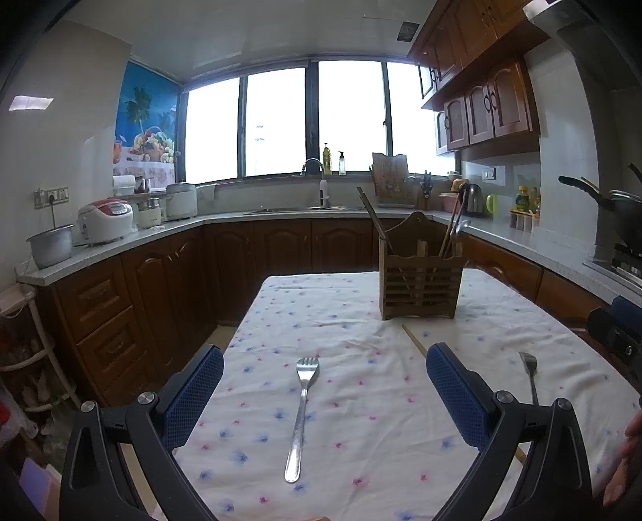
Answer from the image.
I'd like the distance from the camera to the point located at (302, 413). -> 0.230 m
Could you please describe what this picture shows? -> A kitchen with dark wooden cabinets and a table in the foreground holding utensils and a brown holder, with black gripper jaws reaching in from the bottom of the view.
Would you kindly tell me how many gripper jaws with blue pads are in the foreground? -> There are two gripper jaws with blue pads.
Let me know the depth of the spot at pixel (288, 110). -> 1.745 m
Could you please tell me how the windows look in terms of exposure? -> The windows are very bright and mostly washed out to white.
Tell me the distance from the camera to the white flowered cloth located at (345, 321). -> 0.420 m
